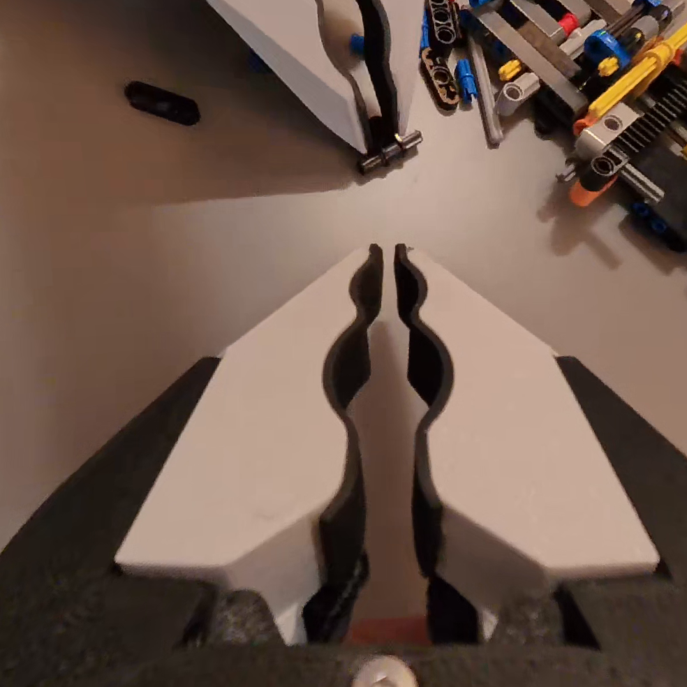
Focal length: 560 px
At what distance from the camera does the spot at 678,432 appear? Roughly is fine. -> roughly 7 inches
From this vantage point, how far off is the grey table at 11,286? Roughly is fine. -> roughly 7 inches
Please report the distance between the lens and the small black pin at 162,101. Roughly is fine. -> roughly 7 inches
